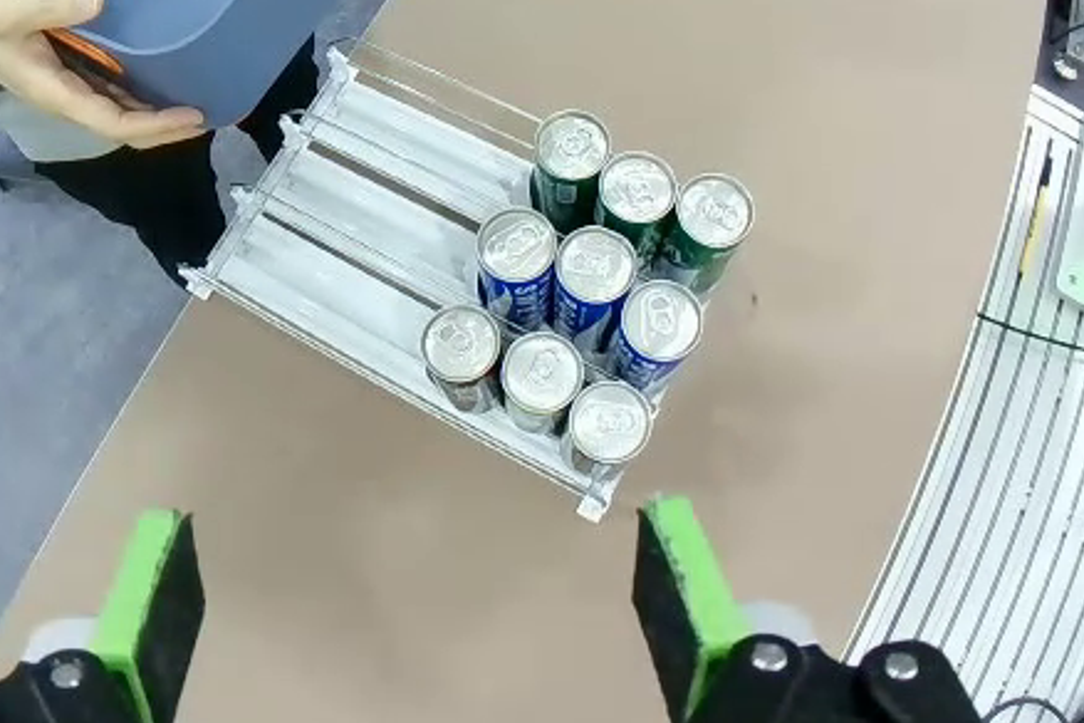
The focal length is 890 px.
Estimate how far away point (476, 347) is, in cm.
56.4
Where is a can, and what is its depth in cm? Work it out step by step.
Location: (518, 243)
Edges: (478, 268), (550, 268)
Span in pixels = 550 - 478 = 72 px
Physical span ≈ 4.6 cm
Distance = focal length · physical span / span in pixels = 890 · 4.6 / 72 = 56.9 cm
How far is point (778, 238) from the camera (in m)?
0.693
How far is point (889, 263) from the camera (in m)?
0.674
